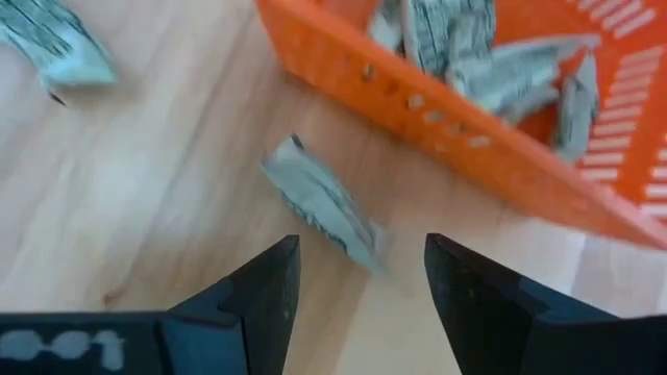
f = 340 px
1. Left or right in the image: which way should the orange bin near (x=600, y=196) be moved to line up with the gripper?
A: left
B: right
A
2. Imagine someone sliding the sweetener packet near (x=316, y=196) over to the orange bin near (x=600, y=196). Right or left, in the image?
A: left
B: right
B
3. From the camera's point of view, does the orange bin near (x=600, y=196) need to move closer or farther to get to the sweetener packet?
A: farther
B: closer
A
